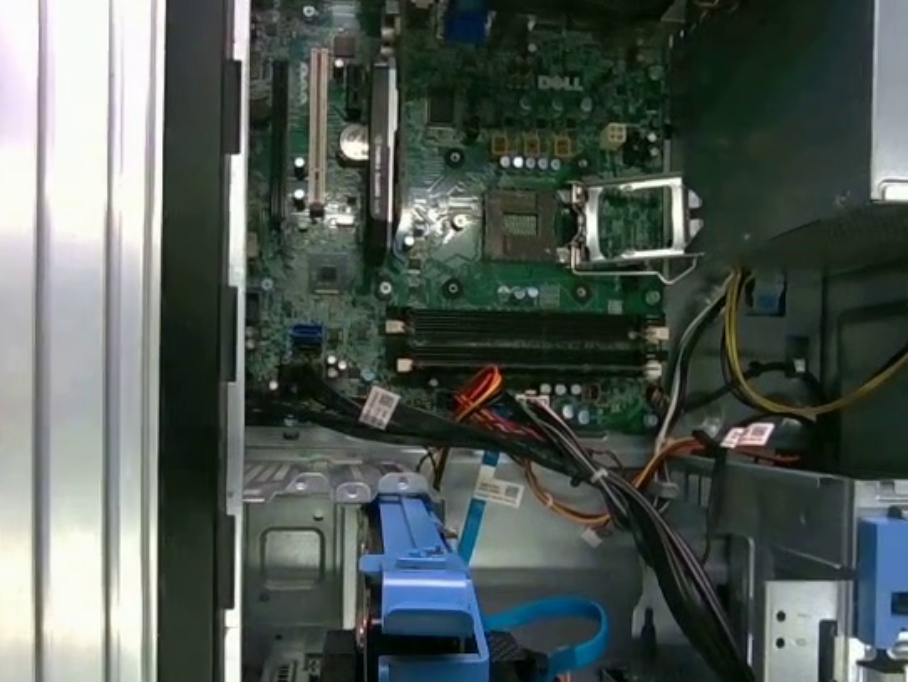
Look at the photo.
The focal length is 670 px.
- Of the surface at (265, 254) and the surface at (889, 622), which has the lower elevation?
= surface at (265, 254)
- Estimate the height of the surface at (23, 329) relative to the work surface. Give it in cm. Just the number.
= 0.0
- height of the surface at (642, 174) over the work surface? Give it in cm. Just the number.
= 1.5
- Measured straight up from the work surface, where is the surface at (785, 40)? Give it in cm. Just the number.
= 10.1
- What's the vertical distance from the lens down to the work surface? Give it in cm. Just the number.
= 39.2
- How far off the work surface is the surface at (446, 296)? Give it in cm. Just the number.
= 1.5
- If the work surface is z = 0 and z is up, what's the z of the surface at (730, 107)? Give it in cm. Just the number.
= 6.2
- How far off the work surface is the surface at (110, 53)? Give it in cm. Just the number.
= 0.0
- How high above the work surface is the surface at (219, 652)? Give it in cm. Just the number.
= 16.9
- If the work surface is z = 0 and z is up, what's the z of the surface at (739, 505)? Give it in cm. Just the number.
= 9.1
